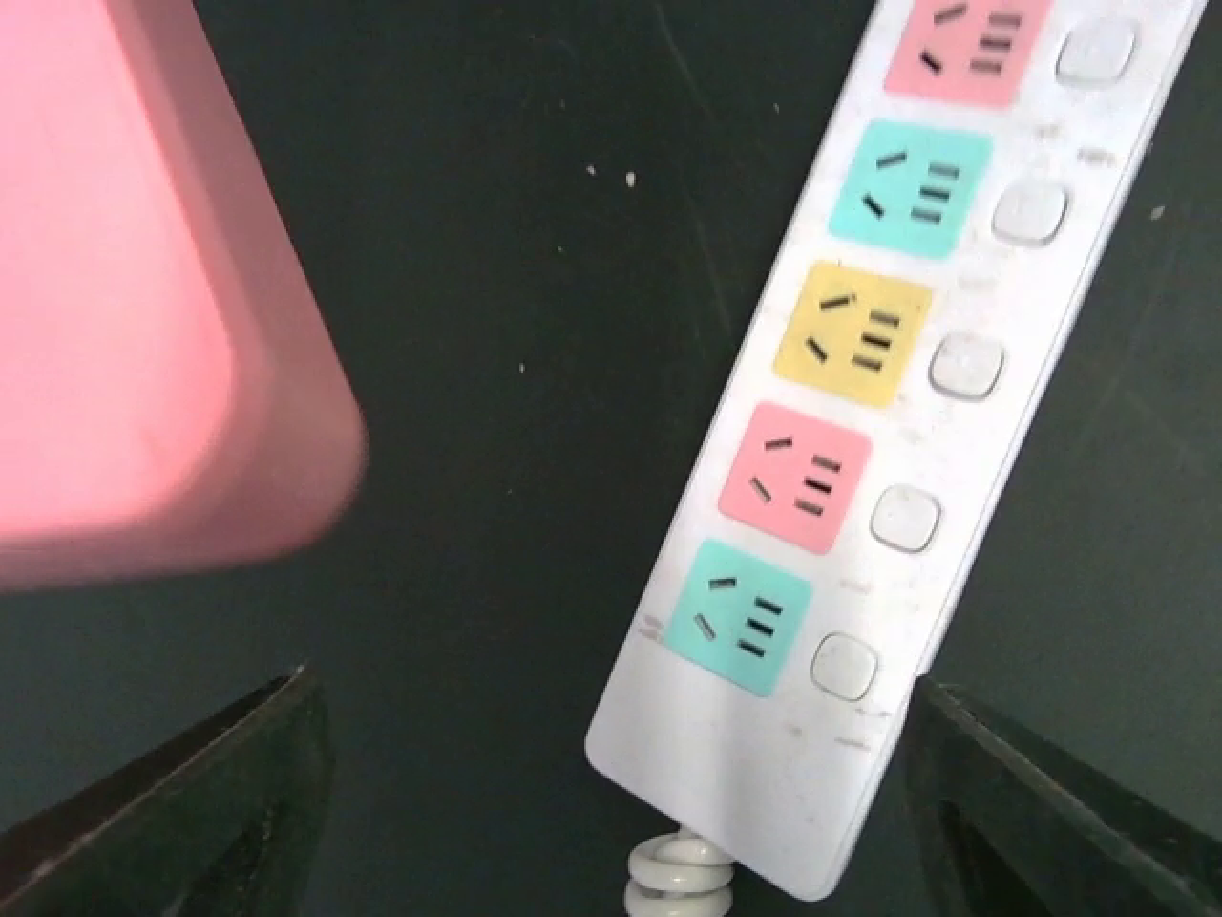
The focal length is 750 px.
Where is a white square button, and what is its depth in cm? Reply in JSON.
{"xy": [905, 516], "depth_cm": 19.3}
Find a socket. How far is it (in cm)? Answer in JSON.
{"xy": [795, 472], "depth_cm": 20.6}
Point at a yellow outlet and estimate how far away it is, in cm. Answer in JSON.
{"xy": [854, 325], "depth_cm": 20.4}
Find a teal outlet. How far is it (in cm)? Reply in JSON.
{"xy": [736, 621], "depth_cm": 20.9}
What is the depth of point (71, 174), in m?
0.083
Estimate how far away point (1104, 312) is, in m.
0.204
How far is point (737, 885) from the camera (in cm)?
23.0
